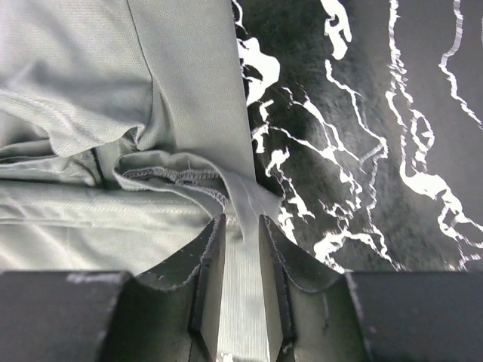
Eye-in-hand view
**Question:** How far must I push the gripper forward so the fingertips line up with the grey cloth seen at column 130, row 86?
A. 94 mm B. 46 mm
**Answer:** A.

**Question:** For alignment with the grey cloth, what lateral step should the arm take?
A. right 74 mm B. left 74 mm
**Answer:** B.

